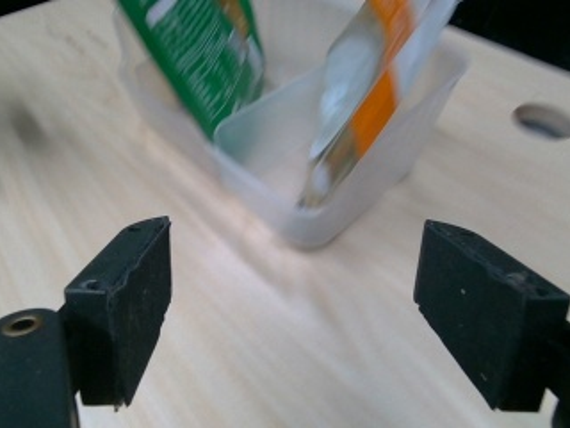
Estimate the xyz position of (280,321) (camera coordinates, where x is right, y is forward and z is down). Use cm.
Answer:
(-0.3, 23.2, 6.5)

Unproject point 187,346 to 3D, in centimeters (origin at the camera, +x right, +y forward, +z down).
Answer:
(-5.7, 22.1, 7.7)

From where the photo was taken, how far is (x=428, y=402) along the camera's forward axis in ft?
0.683

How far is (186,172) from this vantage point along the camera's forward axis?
30.7 centimetres

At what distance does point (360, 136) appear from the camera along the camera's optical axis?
8.07 inches

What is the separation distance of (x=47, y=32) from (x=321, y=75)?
37.0 centimetres

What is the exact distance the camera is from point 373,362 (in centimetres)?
21.9

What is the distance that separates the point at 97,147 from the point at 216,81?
13.7cm

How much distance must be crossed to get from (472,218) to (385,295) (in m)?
0.093

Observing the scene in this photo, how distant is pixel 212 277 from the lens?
249 millimetres

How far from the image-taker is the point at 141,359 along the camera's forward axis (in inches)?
3.00

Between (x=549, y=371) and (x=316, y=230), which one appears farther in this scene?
(x=316, y=230)

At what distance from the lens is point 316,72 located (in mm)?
290

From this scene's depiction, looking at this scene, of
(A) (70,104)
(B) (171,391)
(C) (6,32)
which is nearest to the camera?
(B) (171,391)

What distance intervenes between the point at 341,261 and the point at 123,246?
0.196 m

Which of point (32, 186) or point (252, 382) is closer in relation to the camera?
point (252, 382)

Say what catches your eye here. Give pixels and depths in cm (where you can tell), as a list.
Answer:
- green packet (203,54): 24.9 cm
- bin (342,191): 22.1 cm
- pouch (364,98)

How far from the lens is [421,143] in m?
0.281
